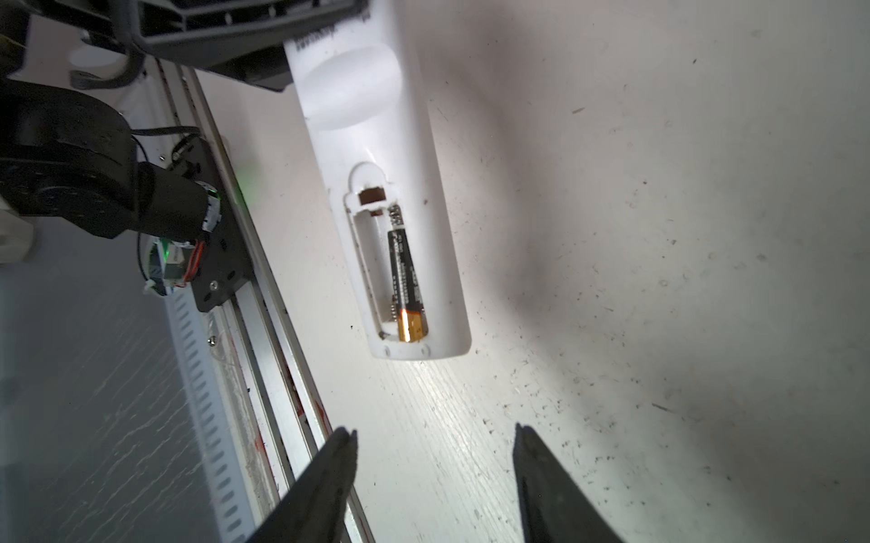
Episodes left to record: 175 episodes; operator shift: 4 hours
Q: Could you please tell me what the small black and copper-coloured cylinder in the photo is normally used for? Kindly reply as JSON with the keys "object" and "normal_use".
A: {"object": "battery", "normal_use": "supplying electrical power to small devices"}
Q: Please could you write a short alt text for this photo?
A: A robotic gripper holds up a white device with its battery compartment open above a pale surface.
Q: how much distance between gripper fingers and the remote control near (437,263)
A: 5.8 centimeters.
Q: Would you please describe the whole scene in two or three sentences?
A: A black robotic gripper at the top holds a white handheld device over a pale, speckled surface, with its open compartment facing the camera. Metal rails and a dark piece of equipment with exposed wires can be seen on the left. Two dark gripper fingers reach in from the bottom edge.
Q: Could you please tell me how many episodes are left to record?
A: 175 episodes
